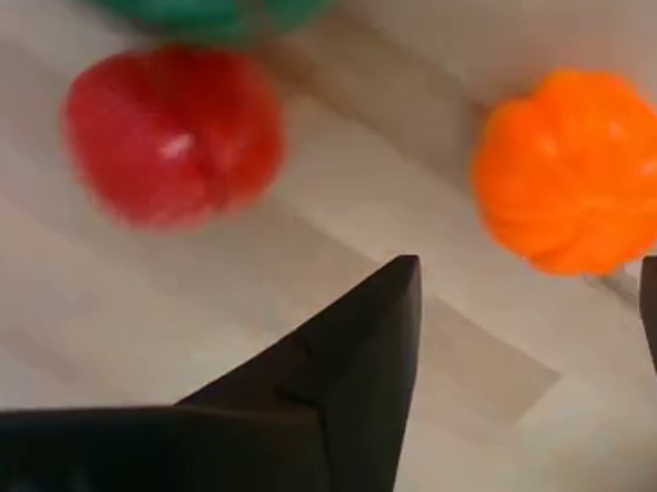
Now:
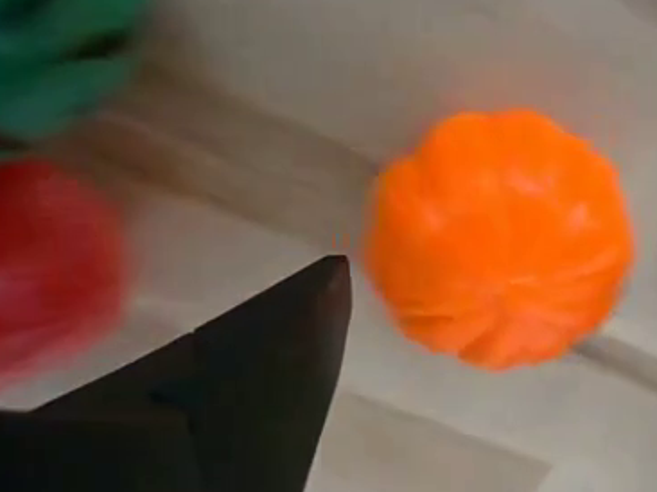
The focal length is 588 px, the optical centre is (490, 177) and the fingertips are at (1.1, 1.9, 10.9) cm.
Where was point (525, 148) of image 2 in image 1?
[616, 104]
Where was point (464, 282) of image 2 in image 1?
[560, 199]
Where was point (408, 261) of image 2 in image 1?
[515, 176]
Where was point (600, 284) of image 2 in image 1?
[651, 222]
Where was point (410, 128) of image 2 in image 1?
[515, 78]
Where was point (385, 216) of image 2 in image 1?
[498, 140]
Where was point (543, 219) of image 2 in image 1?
[625, 162]
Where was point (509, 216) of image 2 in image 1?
[601, 154]
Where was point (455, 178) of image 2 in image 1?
[564, 117]
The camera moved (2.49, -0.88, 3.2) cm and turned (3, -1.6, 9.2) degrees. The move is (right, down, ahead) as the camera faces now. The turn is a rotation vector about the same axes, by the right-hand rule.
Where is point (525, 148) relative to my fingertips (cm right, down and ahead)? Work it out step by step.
Same point in image 1: (616, 104)
Lens distortion: small
Corrected for the turn = (616, 104) rotated by (-3, 1.6, -9.2) degrees = (622, 114)
Disparity in x = 622 - 525 = 97 px
Pixels from centre = 622 - 490 = 132 px
Depth = (focal length · move right - pixels from centre · move ahead) / disparity = (588 · 2.49 - 132 · 3.2) / 97 = (1464.12 - 422.4) / 97 = 1041.72 / 97 = 10.7 cm
Right of the camera = (x - centre x) · depth / focal length = (525 - 490) · 10.7 / 588 = 0.6 cm
Down from the camera = (y - centre y) · depth / focal length = (148 - 177) · 10.7 / 588 = -0.5 cm
Offset = (right, down, depth) - fingertips = (0.6, -0.5, 10.7) - (1.1, 1.9, 10.9) = (-0.5, -2.4, -0.2) cm
Between the fingers? no
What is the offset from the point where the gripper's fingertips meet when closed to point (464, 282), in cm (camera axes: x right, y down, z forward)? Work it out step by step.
Same point in image 1: (560, 199)
Lens distortion: small
Corrected for the turn = (560, 199) rotated by (-3, 1.6, -9.2) degrees = (582, 217)
Disparity in x = 582 - 464 = 118 px
Pixels from centre = 582 - 490 = 92 px
Depth = (focal length · move right - pixels from centre · move ahead) / disparity = (588 · 2.49 - 92 · 3.2) / 118 = (1464.12 - 294.4) / 118 = 1169.72 / 118 = 9.9 cm
Right of the camera = (x - centre x) · depth / focal length = (464 - 490) · 9.9 / 588 = -0.4 cm
Down from the camera = (y - centre y) · depth / focal length = (282 - 177) · 9.9 / 588 = 1.8 cm
Offset = (right, down, depth) - fingertips = (-0.4, 1.8, 9.9) - (1.1, 1.9, 10.9) = (-1.5, -0.1, -1.0) cm
Between the fingers? yes
